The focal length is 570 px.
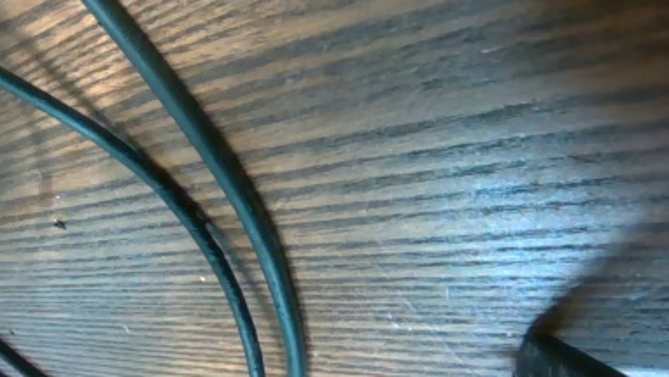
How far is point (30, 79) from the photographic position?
0.352 feet

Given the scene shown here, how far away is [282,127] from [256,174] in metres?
0.01

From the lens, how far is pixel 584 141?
0.08m

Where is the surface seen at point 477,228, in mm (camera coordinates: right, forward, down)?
(22, 93, 6)

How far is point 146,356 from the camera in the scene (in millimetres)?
157

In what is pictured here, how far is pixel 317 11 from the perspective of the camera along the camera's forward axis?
0.08m

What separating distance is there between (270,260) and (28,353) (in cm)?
13.0

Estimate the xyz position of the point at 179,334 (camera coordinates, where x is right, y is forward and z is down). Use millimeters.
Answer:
(-40, 143, 37)

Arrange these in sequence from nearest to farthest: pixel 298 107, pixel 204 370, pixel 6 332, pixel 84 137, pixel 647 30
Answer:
pixel 647 30 → pixel 298 107 → pixel 84 137 → pixel 204 370 → pixel 6 332

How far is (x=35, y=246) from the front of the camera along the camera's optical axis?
145 mm

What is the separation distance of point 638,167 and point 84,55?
0.09 m

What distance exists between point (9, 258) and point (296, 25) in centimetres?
12.2

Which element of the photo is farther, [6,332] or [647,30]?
[6,332]

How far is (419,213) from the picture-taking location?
95 mm

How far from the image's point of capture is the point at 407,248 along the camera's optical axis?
0.10m

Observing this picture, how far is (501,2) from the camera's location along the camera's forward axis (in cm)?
7.2

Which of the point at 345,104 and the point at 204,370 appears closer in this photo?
the point at 345,104

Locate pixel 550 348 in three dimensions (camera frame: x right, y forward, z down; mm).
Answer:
(32, 93, 24)

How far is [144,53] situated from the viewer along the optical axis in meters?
0.09

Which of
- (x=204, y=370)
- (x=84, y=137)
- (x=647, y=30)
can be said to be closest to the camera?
(x=647, y=30)

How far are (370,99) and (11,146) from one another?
8.9 cm

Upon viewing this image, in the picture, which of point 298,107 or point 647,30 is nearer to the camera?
point 647,30
